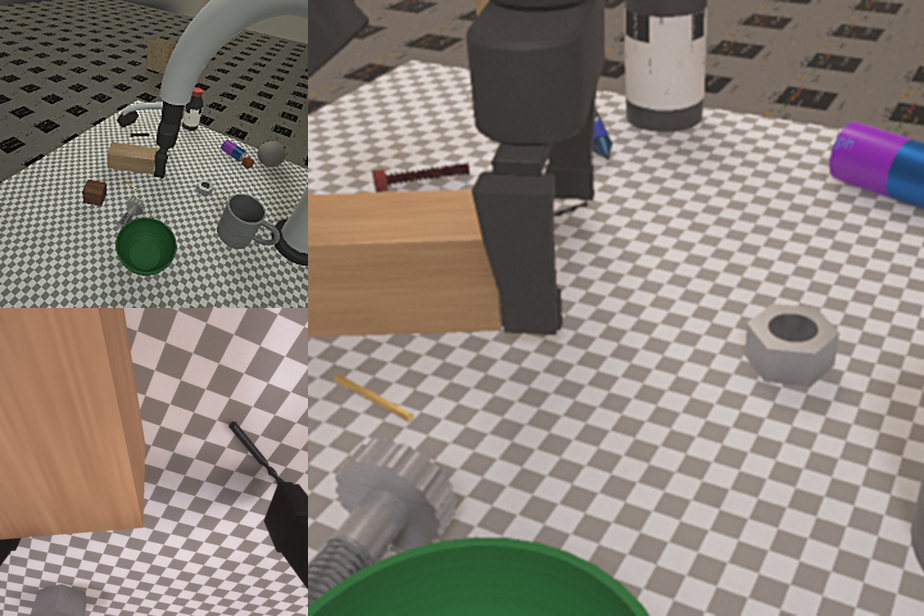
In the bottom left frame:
Q1. Quick one: depth of the block near x=43, y=419? Measure in centimeters. Digits only.
A1. 6.2

Q2. depth of the nut near x=59, y=601
Measure in centimeters. Digits only.
A2. 17.8

Q3. Please tell me the depth of the spot at x=217, y=544 as seen from the camera. Measure in centimeters. Digits only.
A3. 16.3

Q4. Distance of the spot at x=145, y=490 from the lens? Measure in centimeters. Digits only.
A4. 13.7

